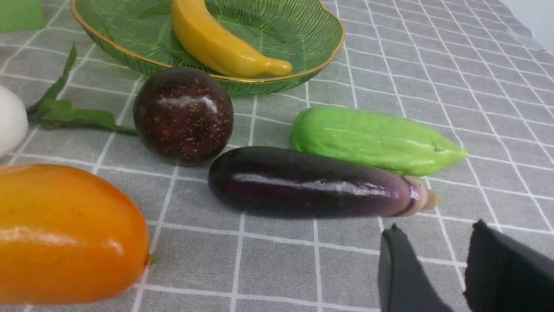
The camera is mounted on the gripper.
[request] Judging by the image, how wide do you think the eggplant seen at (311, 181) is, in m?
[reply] I'd put it at 0.040 m.
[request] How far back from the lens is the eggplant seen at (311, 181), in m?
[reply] Its depth is about 0.242 m.
